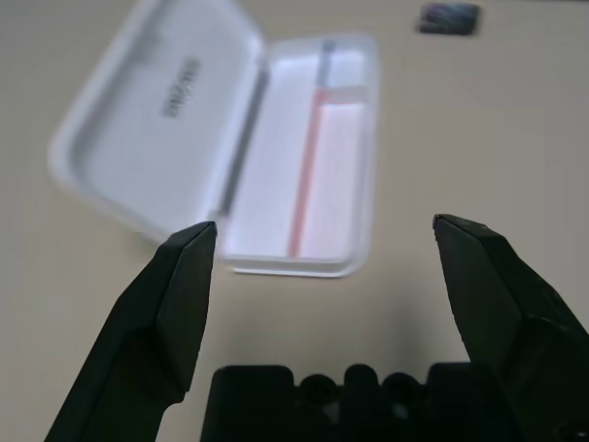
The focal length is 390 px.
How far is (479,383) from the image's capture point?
0.210 feet

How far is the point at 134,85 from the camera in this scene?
0.206m

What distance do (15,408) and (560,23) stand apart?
16.54 inches

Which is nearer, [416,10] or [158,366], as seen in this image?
[158,366]

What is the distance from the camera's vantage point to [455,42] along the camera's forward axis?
0.954ft

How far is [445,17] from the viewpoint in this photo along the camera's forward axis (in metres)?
0.290

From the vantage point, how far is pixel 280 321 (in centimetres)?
19.5

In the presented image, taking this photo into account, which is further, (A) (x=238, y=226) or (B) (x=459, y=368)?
(A) (x=238, y=226)

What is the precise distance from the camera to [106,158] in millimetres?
186

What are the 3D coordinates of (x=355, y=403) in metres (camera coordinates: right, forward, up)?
(0.010, 0.062, -0.030)

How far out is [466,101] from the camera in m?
0.250

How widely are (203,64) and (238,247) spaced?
0.129m

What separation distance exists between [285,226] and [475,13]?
22.1cm

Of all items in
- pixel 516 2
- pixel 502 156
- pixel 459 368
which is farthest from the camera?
pixel 516 2

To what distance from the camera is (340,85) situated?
0.289 metres

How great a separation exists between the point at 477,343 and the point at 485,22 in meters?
0.294

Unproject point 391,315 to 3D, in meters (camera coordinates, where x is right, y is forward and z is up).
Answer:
(0.046, 0.184, -0.045)

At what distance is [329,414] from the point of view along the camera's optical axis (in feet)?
0.200

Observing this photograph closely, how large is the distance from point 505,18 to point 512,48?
0.039m

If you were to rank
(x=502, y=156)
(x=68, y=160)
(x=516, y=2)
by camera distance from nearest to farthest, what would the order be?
(x=68, y=160) → (x=502, y=156) → (x=516, y=2)

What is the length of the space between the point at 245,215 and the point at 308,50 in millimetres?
170

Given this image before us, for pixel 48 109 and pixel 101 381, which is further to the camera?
pixel 48 109

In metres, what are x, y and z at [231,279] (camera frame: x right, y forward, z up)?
(-0.035, 0.214, -0.032)
